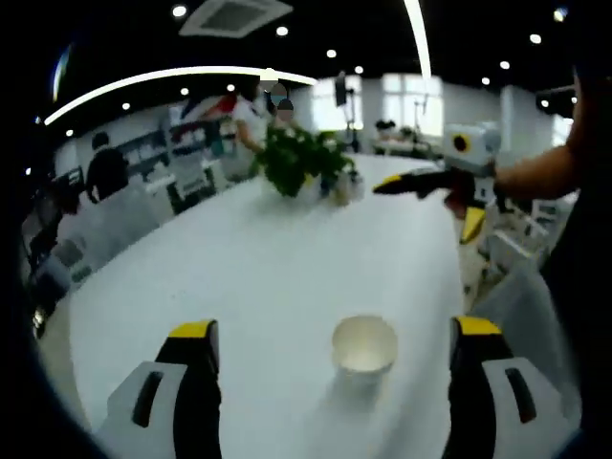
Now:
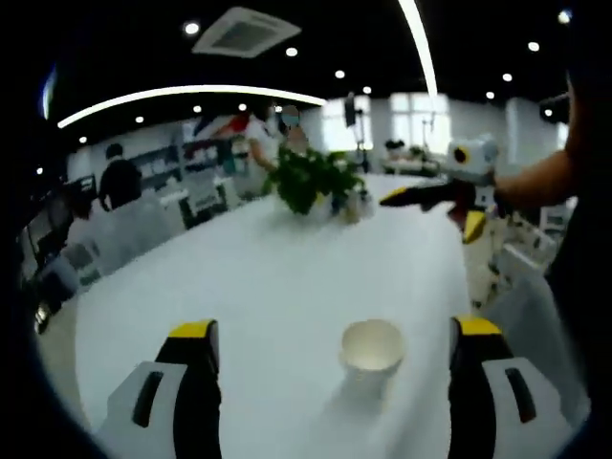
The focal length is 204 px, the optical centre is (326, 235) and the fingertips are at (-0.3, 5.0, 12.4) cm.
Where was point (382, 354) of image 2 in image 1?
[375, 353]
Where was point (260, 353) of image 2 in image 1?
[252, 348]
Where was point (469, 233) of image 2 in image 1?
[469, 232]
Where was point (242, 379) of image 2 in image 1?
[239, 376]
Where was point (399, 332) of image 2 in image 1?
[392, 329]
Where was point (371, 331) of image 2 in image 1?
[363, 329]
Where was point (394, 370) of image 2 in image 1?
[388, 368]
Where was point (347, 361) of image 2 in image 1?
[339, 362]
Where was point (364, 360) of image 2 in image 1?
[357, 360]
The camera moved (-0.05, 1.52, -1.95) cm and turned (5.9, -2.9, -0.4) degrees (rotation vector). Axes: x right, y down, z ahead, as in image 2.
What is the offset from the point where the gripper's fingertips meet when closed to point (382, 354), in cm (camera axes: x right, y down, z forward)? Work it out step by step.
In image 1: (375, 353)
Lens distortion: noticeable, but triangulation still works here
With the camera's turn undone = (375, 353) rotated by (-5.9, 2.9, 0.4) degrees = (389, 385)
Parallax in y = 385 - 354 = 31 px
Pixels from centre = 385 - 235 = 150 px
Depth = (focal length * move down - pixels from centre * move ahead) / parallax = (204 * 1.52 - 150 * (-1.95)) / 31 = (310.08 - (-292.5)) / 31 = 602.58 / 31 = 19.4 cm
Right of the camera: about 6.2 cm
Down from the camera: about 13.3 cm
From the fingertips = (right, down, depth) - fingertips = (6.2, 13.3, 19.4) - (-0.3, 5.0, 12.4) = (6.5, 8.3, 7.0) cm
Would the fingertips close on that exact spot? no
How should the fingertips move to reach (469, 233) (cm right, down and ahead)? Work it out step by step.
In image 1: (469, 232)
Lens distortion: noticeable, but triangulation still works here
With the camera's turn undone = (469, 232) rotated by (-5.9, 2.9, 0.4) degrees = (486, 254)
Parallax in y = 254 - 233 = 21 px
Pixels from centre = 254 - 235 = 19 px
Depth = (focal length * move down - pixels from centre * move ahead) / parallax = (204 * 1.52 - 19 * (-1.95)) / 21 = (310.08 - (-37.05)) / 21 = 347.13 / 21 = 16.5 cm
Right of the camera: about 14.2 cm
Down from the camera: about -0.1 cm
From the fingertips = (right, down, depth) - fingertips = (14.2, -0.1, 16.5) - (-0.3, 5.0, 12.4) = (14.5, -5.1, 4.1) cm
Would the fingertips close on that exact spot? no
